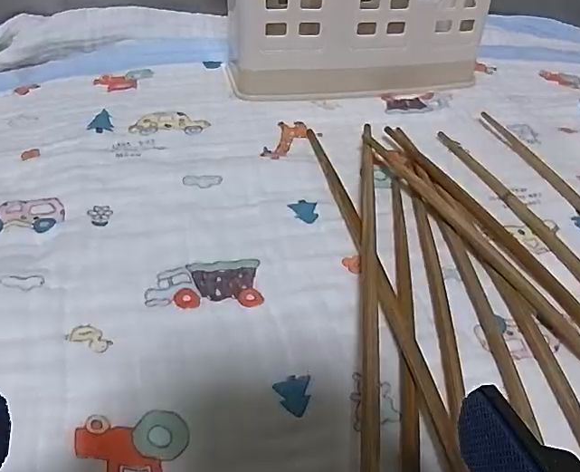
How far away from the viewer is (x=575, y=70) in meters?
0.468

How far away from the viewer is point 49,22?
391mm

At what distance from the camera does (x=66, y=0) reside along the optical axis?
402 mm

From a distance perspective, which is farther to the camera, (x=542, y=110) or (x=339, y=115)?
(x=542, y=110)

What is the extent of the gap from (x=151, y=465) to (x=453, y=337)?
5.46 inches

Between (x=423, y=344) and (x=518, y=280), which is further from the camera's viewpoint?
(x=518, y=280)

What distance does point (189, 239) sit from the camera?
0.903ft

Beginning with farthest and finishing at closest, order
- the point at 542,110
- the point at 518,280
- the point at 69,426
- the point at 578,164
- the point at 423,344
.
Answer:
the point at 542,110
the point at 578,164
the point at 518,280
the point at 423,344
the point at 69,426

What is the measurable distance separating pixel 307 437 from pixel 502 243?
0.152 metres

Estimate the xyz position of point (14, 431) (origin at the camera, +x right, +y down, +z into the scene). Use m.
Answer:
(-0.107, 0.078, 0.191)

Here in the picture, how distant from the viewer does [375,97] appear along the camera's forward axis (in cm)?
38.9

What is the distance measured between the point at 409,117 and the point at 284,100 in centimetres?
8.7

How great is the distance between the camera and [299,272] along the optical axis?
0.265m

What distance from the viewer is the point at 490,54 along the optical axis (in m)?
0.466

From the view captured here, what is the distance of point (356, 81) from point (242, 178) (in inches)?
5.04

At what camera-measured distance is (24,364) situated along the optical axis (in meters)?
0.215

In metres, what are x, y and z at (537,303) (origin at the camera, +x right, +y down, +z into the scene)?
(0.122, 0.032, 0.253)

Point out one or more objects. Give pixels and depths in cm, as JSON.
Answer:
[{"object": "printed cloth", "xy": [48, 282], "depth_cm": 24.7}]
